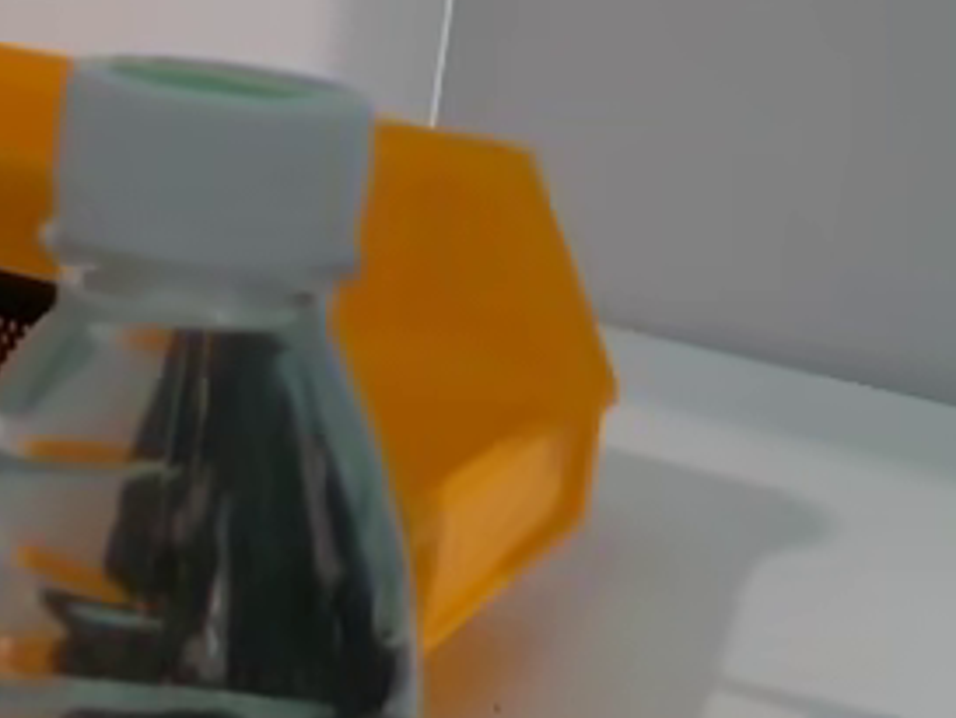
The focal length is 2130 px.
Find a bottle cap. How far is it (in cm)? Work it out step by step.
Position in the image: (194, 166)
Opposite edges: (58, 152), (365, 182)
Apparent size = sqrt((365 - 58)^2 + (182 - 152)^2) = 308 px
Actual size ≈ 2.9 cm
Depth = focal length * actual size / apparent size = 2130 * 2.9 / 308 = 20.1 cm
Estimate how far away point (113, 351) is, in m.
0.20
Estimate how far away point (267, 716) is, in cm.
20.5
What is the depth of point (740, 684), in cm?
54.7
